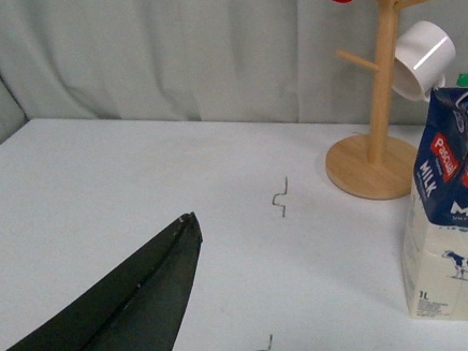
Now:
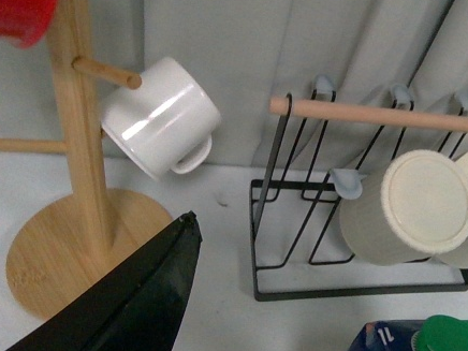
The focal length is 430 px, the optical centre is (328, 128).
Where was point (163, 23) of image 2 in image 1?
hidden
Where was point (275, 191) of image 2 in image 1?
out of view
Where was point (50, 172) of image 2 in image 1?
[327, 130]
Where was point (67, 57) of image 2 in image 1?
[393, 2]
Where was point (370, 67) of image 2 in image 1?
out of view
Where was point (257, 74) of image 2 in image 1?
out of view
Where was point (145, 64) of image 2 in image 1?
[400, 33]
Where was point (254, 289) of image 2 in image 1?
out of view
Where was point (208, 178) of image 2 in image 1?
hidden
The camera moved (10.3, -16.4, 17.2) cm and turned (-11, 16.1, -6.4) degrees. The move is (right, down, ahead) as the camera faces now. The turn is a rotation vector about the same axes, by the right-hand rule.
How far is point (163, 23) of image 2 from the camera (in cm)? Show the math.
Same point in image 1: hidden, so can't triangulate
Depth by eye ≈ 30.5 cm
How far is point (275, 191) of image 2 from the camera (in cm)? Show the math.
Same point in image 1: out of view, so can't triangulate
Depth by eye ≈ 46.3 cm
